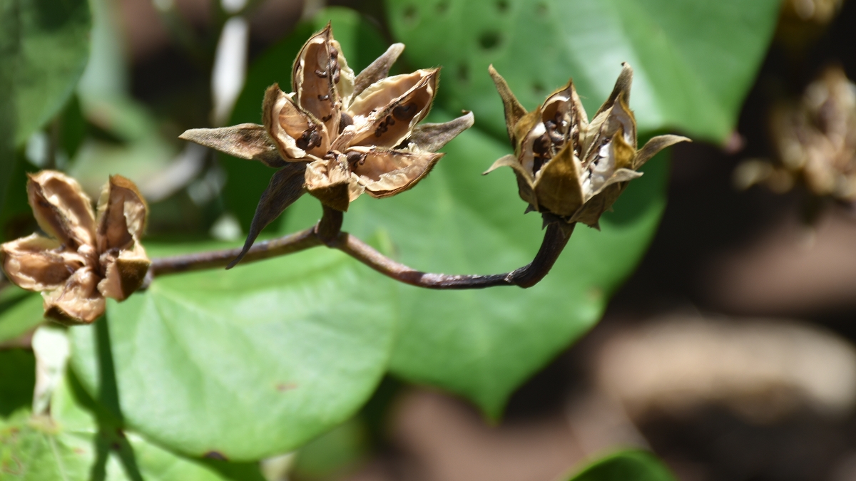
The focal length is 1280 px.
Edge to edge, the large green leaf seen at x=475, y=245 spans 3.6 inches.
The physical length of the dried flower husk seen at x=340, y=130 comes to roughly 1.8 inches.
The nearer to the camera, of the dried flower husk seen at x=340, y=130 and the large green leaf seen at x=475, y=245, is the dried flower husk.
